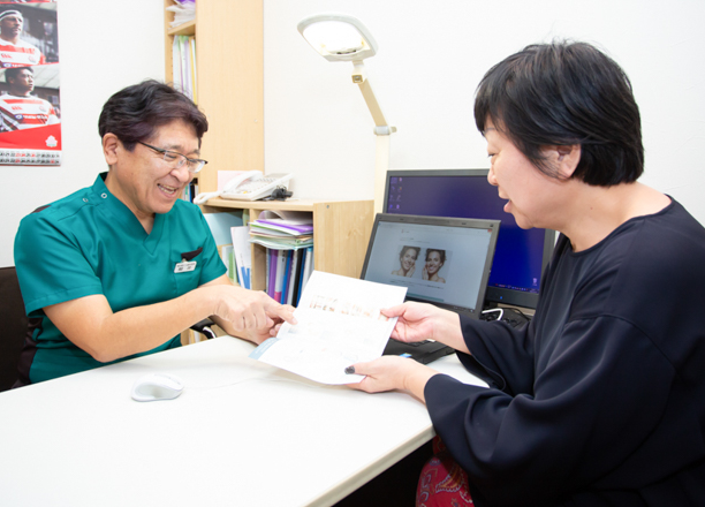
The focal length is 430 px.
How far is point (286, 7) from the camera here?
7.09ft

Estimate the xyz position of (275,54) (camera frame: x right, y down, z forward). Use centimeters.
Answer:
(-41, -105, 224)

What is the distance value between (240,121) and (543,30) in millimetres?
1451

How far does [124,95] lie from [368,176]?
108cm

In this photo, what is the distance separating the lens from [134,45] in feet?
7.14

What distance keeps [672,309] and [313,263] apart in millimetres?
1125

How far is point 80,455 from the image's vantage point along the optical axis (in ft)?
2.20

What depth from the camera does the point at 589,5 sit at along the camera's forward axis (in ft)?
4.54

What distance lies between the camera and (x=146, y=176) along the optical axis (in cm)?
111

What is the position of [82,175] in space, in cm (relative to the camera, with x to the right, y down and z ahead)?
(-132, -38, 207)

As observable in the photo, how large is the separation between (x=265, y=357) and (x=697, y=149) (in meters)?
1.36

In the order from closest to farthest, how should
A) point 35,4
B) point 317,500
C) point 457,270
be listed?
point 317,500
point 457,270
point 35,4

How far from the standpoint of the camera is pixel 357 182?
6.60 ft

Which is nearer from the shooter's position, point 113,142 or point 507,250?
point 113,142

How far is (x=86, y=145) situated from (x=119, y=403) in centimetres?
170

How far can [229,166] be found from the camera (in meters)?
2.18

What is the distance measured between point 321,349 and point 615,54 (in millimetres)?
1299

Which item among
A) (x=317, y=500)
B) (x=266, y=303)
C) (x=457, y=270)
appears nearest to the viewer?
(x=317, y=500)

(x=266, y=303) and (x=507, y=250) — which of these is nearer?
(x=266, y=303)

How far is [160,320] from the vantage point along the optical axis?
99cm

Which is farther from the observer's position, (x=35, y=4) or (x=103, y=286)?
(x=35, y=4)

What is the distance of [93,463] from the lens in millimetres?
652

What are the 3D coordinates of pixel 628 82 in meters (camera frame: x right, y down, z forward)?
(0.46, -0.29, 0.72)
